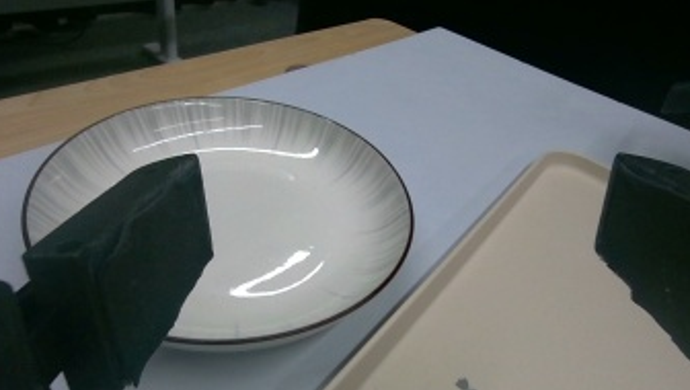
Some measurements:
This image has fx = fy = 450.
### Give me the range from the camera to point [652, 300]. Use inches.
About 2.9 inches

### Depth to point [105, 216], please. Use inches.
About 2.7 inches

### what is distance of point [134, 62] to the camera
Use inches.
About 65.5 inches

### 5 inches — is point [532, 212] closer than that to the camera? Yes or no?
No

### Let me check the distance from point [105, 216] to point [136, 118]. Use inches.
About 8.7 inches

